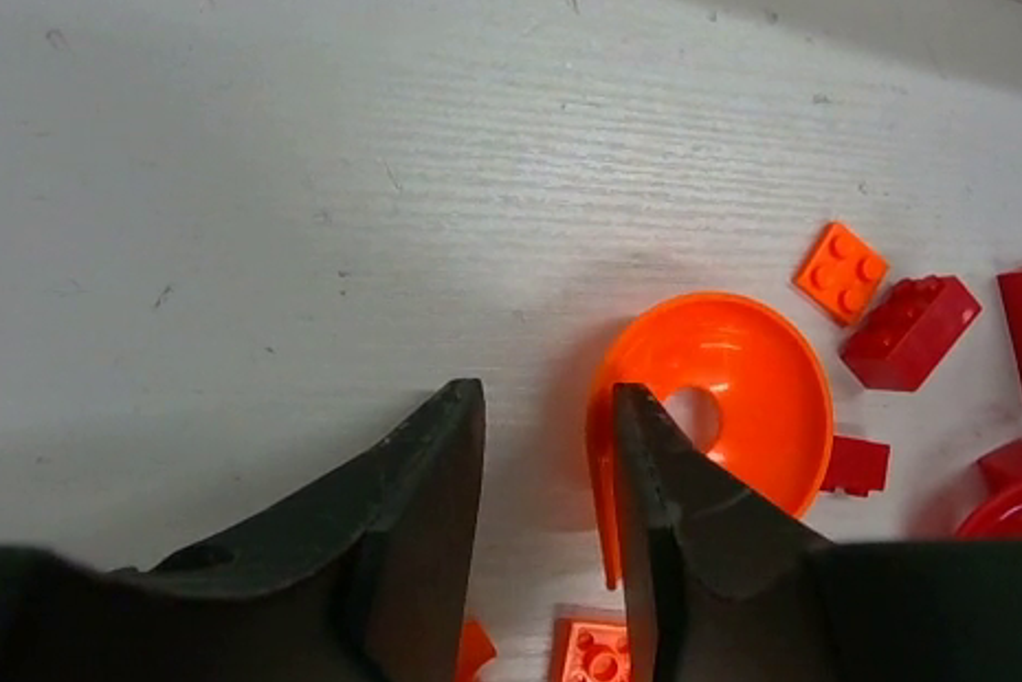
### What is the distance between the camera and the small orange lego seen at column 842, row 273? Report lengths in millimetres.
179 mm

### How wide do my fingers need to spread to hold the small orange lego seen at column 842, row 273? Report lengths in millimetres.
15 mm

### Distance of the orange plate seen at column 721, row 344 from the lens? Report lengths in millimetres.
163 mm

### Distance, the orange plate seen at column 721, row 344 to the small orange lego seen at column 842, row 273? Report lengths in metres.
0.03 m

